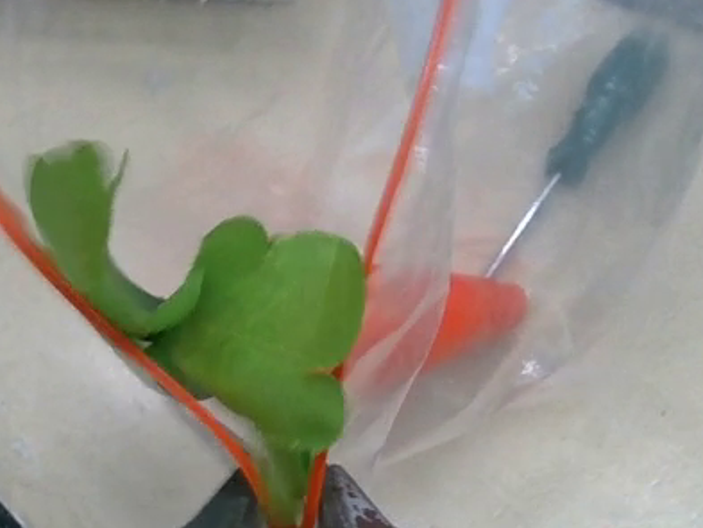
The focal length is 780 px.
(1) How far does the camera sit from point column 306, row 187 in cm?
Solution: 36.1 centimeters.
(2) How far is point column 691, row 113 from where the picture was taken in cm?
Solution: 38.1 centimeters.
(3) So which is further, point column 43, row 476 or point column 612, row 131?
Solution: Point column 612, row 131.
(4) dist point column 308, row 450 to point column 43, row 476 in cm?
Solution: 21.1 centimeters.
